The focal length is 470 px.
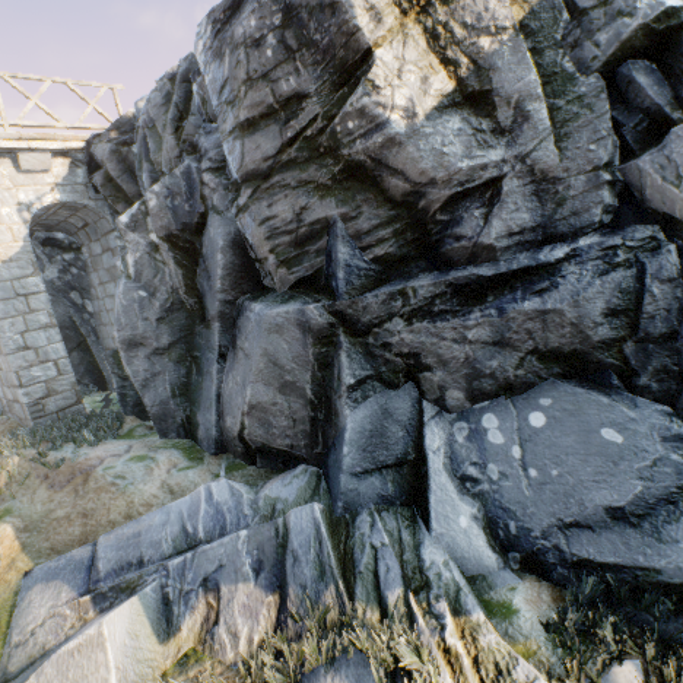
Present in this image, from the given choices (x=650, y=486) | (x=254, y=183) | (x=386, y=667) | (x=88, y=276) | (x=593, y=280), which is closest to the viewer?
(x=386, y=667)

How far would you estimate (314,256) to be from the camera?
6.62 m

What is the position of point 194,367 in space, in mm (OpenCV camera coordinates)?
(-2687, 475, 8366)

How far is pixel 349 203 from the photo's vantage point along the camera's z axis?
20.6ft

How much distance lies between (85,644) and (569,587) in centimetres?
455

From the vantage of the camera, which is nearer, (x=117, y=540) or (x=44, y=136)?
(x=117, y=540)

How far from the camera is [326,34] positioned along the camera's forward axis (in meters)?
5.82

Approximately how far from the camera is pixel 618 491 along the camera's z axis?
188 inches

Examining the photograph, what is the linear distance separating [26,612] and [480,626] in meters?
5.08

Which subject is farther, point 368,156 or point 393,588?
point 368,156

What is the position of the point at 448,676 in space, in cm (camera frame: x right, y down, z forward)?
(79, 249, 342)

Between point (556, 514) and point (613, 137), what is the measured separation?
4.20m

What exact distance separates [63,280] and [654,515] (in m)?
14.6

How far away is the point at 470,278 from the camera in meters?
5.75

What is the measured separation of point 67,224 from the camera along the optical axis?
40.2ft

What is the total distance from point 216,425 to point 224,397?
0.57 metres

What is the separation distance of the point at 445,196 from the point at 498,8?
80.4 inches

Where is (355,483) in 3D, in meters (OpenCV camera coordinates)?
(0.16, 1.81, 5.88)

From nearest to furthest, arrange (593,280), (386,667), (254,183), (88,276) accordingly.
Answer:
(386,667) → (593,280) → (254,183) → (88,276)

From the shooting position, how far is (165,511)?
6400mm

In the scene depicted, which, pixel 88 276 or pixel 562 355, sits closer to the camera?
pixel 562 355

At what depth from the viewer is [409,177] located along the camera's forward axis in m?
5.80

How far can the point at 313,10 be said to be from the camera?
19.0 ft
